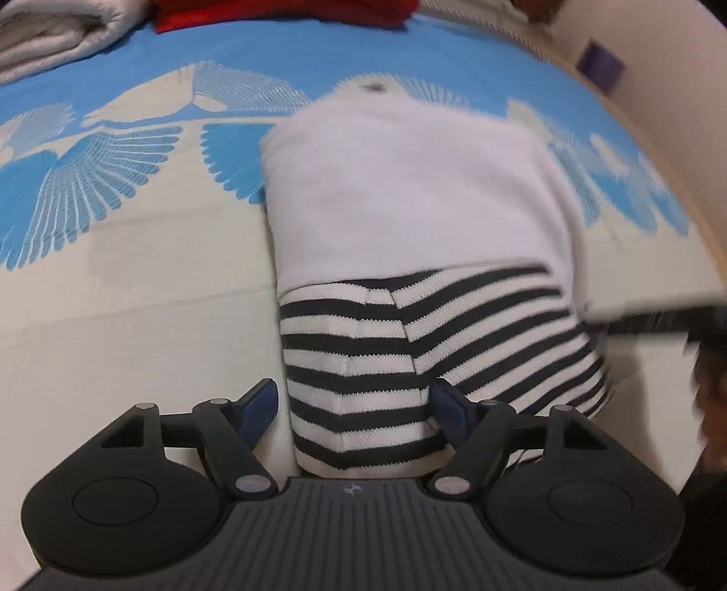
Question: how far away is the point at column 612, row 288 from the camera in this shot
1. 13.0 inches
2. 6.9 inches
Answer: 1.

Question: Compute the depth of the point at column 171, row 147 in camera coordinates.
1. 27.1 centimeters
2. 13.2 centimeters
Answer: 1.

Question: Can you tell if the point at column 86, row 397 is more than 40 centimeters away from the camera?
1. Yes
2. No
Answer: 2.

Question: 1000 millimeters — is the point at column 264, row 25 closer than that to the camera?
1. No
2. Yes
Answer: 2.

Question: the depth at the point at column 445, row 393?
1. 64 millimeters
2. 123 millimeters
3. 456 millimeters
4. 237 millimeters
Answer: 2.

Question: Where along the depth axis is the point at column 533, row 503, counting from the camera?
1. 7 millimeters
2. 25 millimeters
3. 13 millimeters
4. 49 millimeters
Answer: 4.

